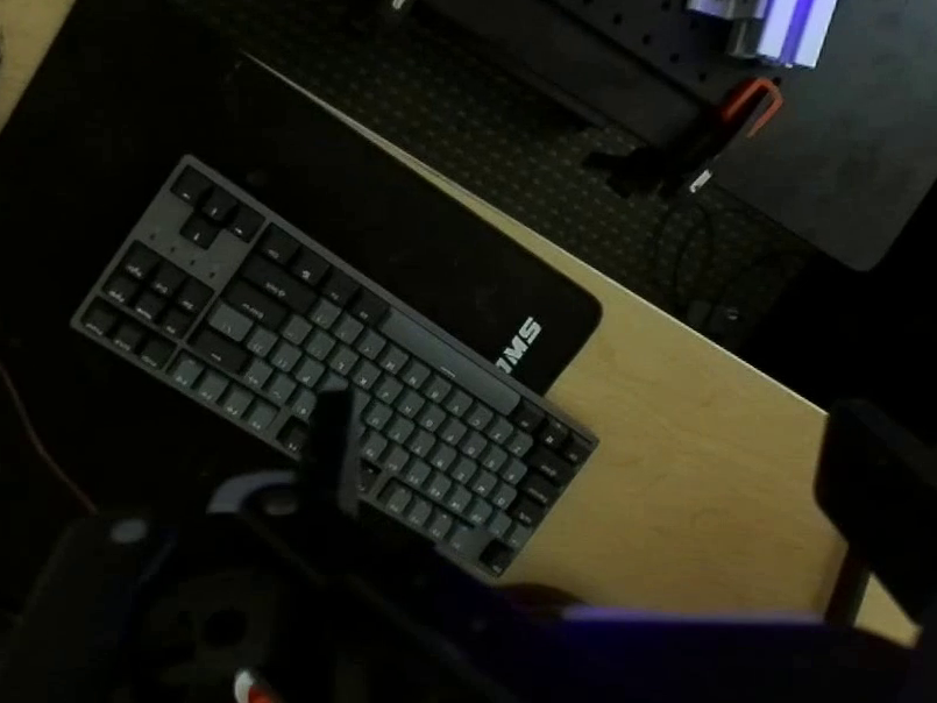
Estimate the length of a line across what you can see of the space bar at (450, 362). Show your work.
Physical size ~ 11.0 cm
Endpoints: (386, 319), (514, 405)
Apparent size = sqrt((514 - 386)**2 + (405 - 319)**2) = 154 px
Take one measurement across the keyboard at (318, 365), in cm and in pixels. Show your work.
Physical size ~ 35.2 cm
Endpoints: (128, 238), (545, 516)
Apparent size = sqrt((545 - 128)**2 + (516 - 238)**2) = 501 px
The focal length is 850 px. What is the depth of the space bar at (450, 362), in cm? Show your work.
Distance = focal length * physical size / apparent size = 850 * 11.0 / 154 = 60.7 cm
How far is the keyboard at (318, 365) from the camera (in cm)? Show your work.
Distance = focal length * physical size / apparent size = 850 * 35.2 / 501 = 59.7 cm
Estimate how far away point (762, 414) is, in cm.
67.3
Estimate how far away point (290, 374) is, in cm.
58.0
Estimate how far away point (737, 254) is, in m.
1.50
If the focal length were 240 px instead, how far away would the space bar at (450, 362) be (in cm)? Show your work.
Distance = focal length * physical size / apparent size = 240 * 11.0 / 154 = 17.1 cm
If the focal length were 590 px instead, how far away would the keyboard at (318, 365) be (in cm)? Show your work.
Distance = focal length * physical size / apparent size = 590 * 35.2 / 501 = 41.5 cm
